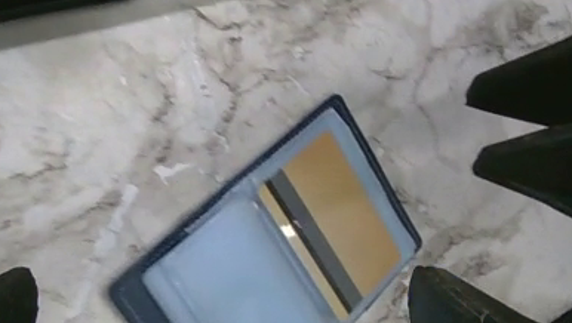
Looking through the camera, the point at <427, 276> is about 14.1 cm away.
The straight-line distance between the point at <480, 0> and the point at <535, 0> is 6.0 cm.
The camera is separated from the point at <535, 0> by 46.7 cm.
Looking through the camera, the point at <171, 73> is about 29.7 cm away.
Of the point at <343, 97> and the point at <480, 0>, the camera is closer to the point at <343, 97>.
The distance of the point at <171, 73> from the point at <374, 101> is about 12.5 cm.
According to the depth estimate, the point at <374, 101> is 36.8 cm from the camera.
